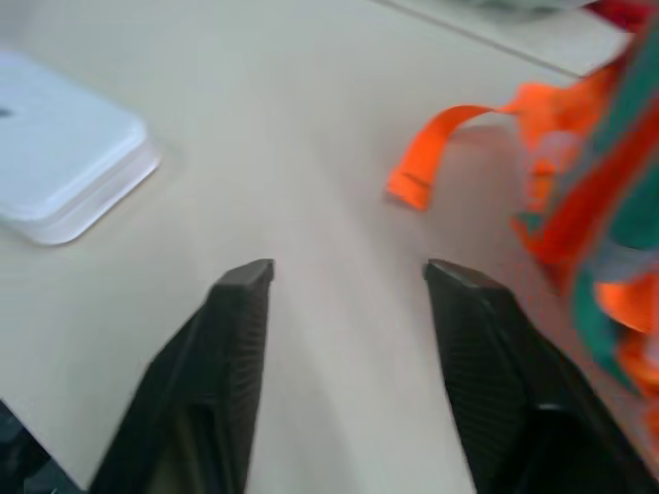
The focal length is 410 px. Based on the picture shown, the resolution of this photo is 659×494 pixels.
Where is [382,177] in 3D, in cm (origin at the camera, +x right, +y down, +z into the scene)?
(3.4, -3.9, 23.1)

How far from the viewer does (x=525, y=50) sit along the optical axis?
306mm

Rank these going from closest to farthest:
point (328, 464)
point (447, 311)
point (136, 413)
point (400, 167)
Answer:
point (136, 413) → point (447, 311) → point (328, 464) → point (400, 167)

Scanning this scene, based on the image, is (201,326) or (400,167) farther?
(400,167)

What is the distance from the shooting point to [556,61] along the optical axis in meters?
0.299

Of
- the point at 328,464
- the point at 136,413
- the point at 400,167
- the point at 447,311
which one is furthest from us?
the point at 400,167

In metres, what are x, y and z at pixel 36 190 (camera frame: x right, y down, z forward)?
(-0.120, -0.023, 0.168)

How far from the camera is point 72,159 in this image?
0.584 ft

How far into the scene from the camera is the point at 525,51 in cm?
30.5

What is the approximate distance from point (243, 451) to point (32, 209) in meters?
0.149

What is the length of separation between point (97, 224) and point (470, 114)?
0.701ft

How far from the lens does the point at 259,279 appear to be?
0.275 ft

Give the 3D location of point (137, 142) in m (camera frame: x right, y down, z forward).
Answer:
(-0.089, -0.050, 0.192)

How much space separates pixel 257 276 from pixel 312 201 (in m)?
0.140

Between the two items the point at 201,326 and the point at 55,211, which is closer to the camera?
the point at 201,326

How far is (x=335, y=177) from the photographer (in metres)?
0.229

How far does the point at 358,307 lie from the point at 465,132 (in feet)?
0.465

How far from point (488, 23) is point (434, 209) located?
0.205 metres

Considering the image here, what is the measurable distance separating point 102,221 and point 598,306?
211mm

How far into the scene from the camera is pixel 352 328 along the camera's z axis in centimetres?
17.7

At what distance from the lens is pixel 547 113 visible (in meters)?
0.215

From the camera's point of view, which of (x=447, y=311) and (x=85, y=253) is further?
(x=85, y=253)

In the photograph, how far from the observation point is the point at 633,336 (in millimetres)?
141
